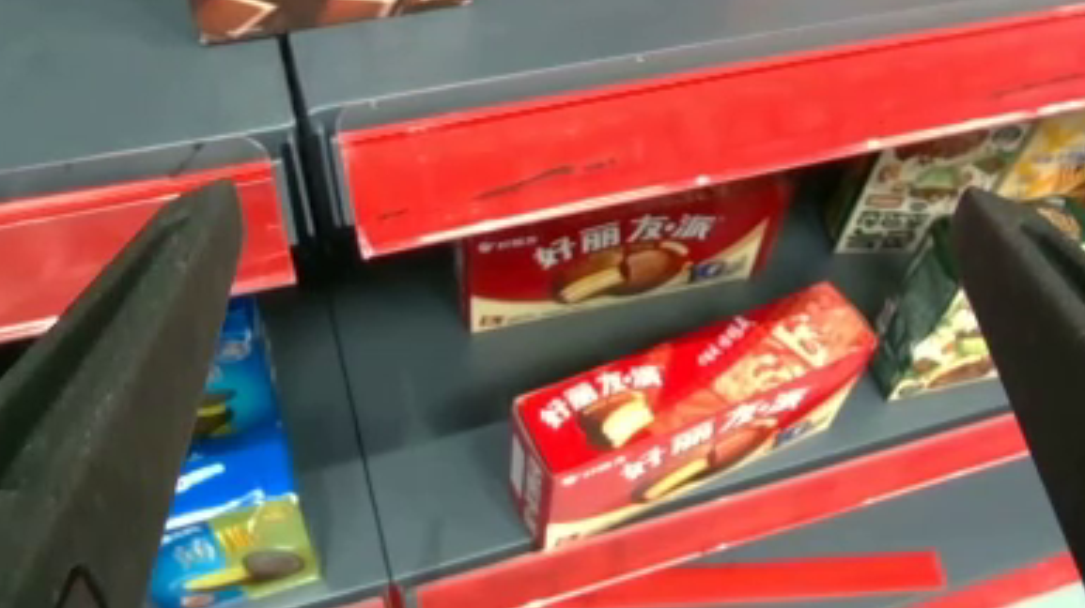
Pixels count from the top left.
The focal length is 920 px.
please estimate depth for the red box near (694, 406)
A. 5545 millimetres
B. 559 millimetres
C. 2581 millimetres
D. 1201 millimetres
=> B
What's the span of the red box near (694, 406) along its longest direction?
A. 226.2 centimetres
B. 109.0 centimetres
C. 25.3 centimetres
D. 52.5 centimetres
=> C
